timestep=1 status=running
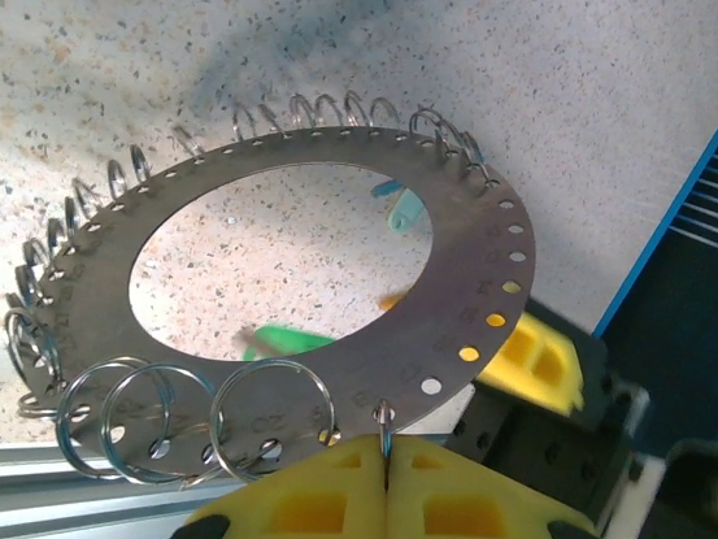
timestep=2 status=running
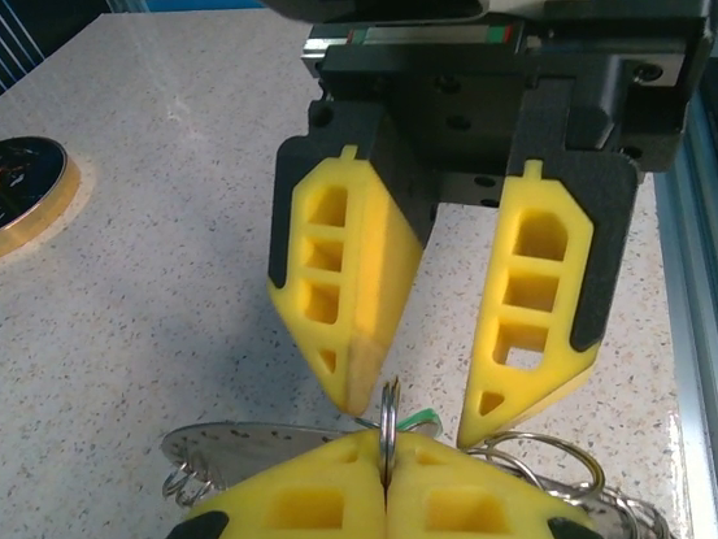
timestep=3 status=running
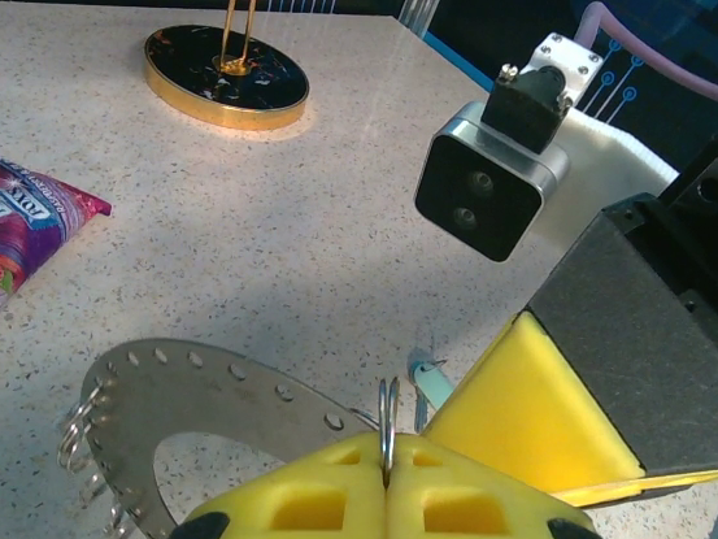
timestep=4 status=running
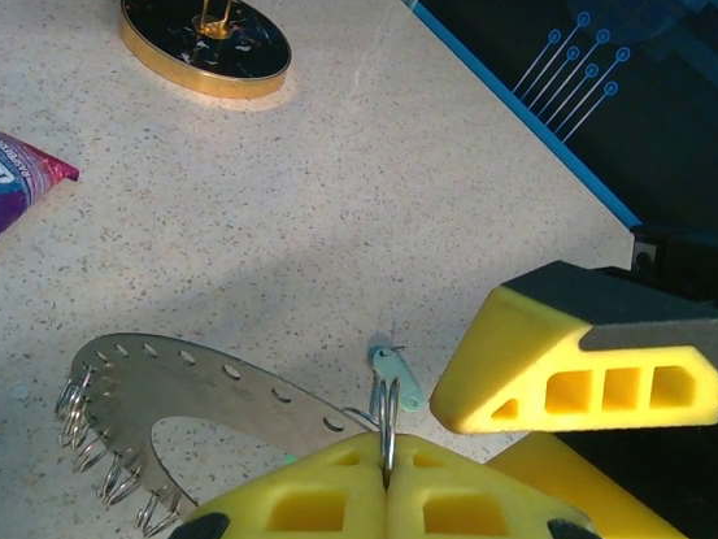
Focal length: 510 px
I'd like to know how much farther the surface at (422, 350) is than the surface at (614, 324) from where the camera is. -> 10.7in.
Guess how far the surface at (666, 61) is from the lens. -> 24.1in.
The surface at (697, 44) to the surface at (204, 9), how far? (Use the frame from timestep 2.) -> 28.6in.
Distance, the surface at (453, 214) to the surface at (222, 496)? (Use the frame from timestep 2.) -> 12.5in.
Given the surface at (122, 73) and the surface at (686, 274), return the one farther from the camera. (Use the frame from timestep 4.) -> The surface at (122, 73).
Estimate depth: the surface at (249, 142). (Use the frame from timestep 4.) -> 17.2in.
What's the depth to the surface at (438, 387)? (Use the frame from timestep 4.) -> 4.9in.
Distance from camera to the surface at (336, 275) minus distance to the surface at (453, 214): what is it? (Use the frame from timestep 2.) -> -9.5in.
